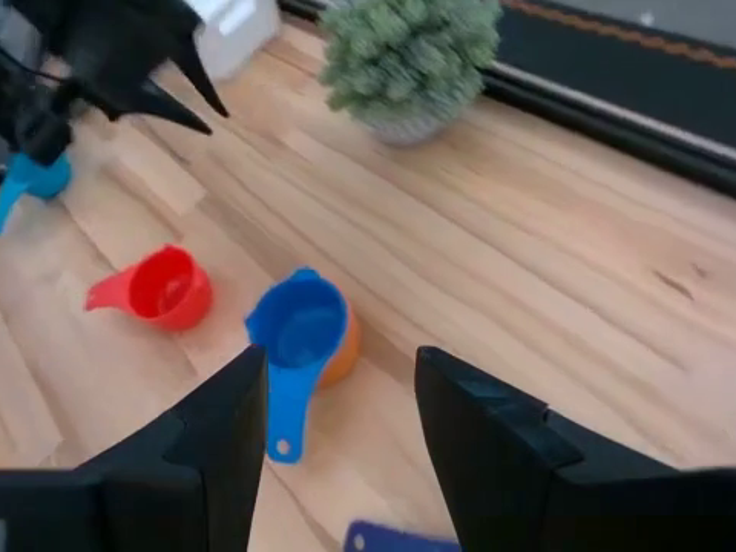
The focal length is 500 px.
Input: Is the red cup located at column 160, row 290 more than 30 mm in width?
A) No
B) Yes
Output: B)
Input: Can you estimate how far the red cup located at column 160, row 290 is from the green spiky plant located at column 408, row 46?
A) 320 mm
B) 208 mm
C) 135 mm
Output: A)
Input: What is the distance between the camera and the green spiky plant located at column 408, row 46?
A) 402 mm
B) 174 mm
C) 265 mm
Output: A)
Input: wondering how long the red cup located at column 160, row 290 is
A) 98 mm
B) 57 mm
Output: A)
